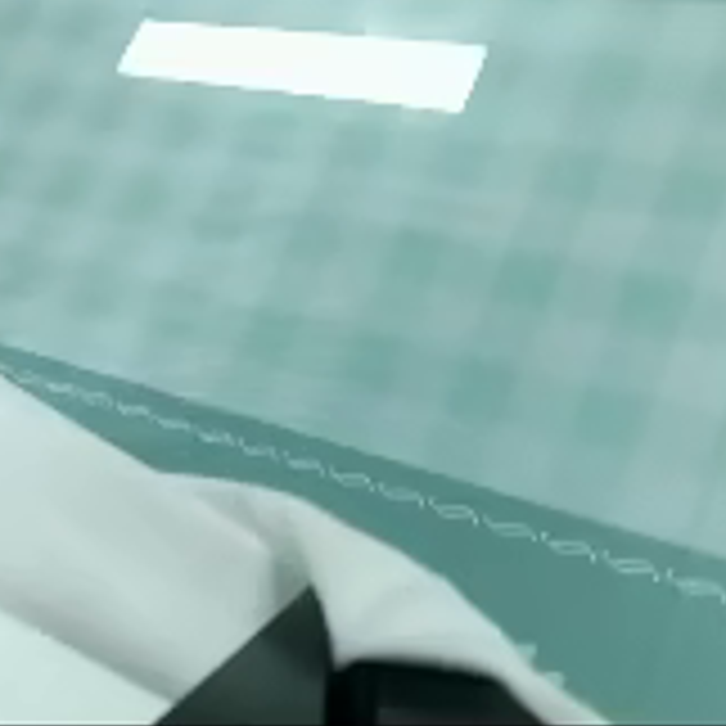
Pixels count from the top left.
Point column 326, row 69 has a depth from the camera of 30 inches.
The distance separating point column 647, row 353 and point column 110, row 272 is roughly 15 inches.
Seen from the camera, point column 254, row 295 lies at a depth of 28 inches.
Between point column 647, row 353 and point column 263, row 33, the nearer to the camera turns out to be point column 647, row 353.
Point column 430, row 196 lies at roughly 28 inches from the camera.
